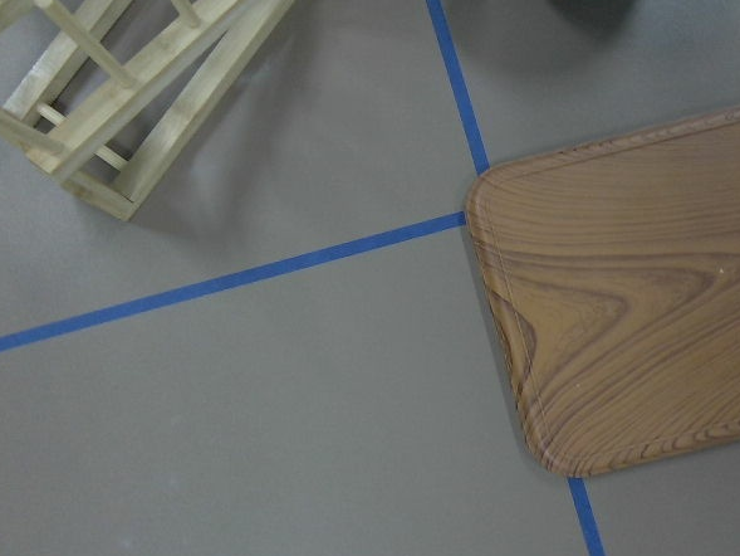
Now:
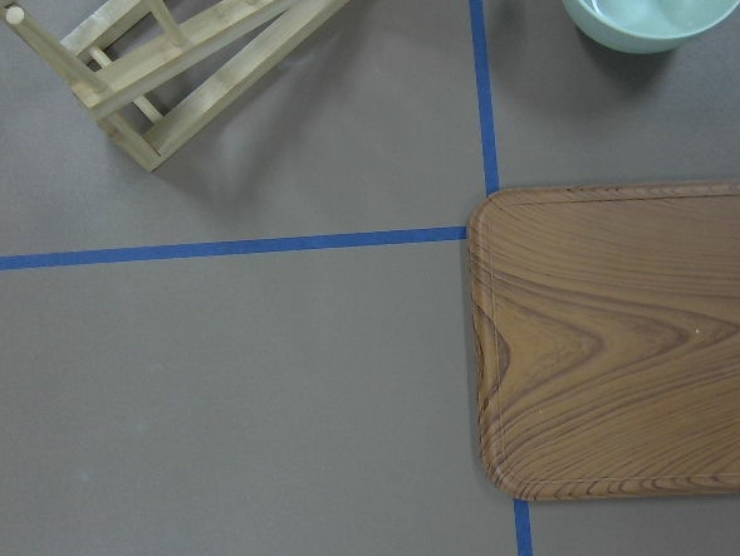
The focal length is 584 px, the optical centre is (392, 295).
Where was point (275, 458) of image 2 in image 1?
[318, 487]
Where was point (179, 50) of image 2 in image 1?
[130, 92]
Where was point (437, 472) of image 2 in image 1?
[485, 468]
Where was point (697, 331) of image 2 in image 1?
[721, 271]
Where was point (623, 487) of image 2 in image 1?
[676, 444]
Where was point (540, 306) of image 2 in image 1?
[556, 278]
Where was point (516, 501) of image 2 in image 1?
[571, 480]
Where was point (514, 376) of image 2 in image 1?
[544, 355]
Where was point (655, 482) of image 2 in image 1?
[707, 432]
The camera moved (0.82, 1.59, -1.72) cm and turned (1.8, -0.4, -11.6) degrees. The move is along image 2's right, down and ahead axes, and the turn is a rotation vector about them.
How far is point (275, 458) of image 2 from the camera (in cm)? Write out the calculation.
In image 1: (318, 487)
Lens distortion: small
Corrected for the turn = (318, 487) rotated by (-1.8, 0.4, 11.6) degrees = (282, 489)
Parallax in y = 489 - 458 = 31 px
Pixels from centre = 489 - 295 = 194 px
Depth = (focal length · move down - pixels from centre · move ahead) / parallax = (584 · 1.59 - 194 · (-1.72)) / 31 = (928.56 - (-333.68)) / 31 = 1262.24 / 31 = 40.7 cm
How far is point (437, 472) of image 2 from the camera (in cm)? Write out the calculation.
In image 1: (485, 468)
Lens distortion: small
Corrected for the turn = (485, 468) rotated by (-1.8, 0.4, 11.6) degrees = (451, 504)
Parallax in y = 504 - 472 = 32 px
Pixels from centre = 504 - 295 = 209 px
Depth = (focal length · move down - pixels from centre · move ahead) / parallax = (584 · 1.59 - 209 · (-1.72)) / 32 = (928.56 - (-359.48)) / 32 = 1288.04 / 32 = 40.3 cm
